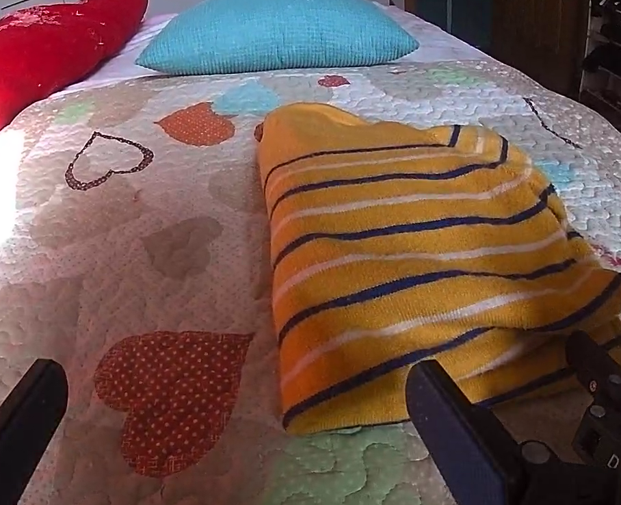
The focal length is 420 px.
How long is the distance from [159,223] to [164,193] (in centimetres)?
4.7

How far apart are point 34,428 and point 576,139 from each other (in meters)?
0.554

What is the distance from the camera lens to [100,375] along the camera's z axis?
0.214 m

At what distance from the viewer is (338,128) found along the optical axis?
0.336 m

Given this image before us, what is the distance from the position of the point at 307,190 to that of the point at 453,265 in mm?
97

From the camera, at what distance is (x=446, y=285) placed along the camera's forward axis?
19.3 cm

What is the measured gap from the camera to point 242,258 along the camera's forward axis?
292 millimetres

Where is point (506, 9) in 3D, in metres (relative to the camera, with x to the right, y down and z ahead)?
(1.542, -1.744, 2.516)

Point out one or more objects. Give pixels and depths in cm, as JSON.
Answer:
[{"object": "blue pillow", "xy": [276, 30], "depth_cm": 56.8}, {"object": "yellow knit garment", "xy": [413, 256], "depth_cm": 21.3}, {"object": "quilted bedspread", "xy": [133, 276], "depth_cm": 27.8}]

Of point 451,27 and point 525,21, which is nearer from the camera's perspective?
point 525,21

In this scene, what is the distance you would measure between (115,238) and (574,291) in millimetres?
326

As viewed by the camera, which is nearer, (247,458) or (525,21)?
(247,458)

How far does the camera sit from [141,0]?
1.045 meters

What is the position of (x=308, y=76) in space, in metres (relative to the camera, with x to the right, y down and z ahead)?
(0.003, -0.247, 0.561)

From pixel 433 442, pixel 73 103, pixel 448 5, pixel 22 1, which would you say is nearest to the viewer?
pixel 433 442

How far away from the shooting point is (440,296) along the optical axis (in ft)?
0.628

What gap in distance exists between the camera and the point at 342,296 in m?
0.203

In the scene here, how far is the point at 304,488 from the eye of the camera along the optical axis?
16.9cm
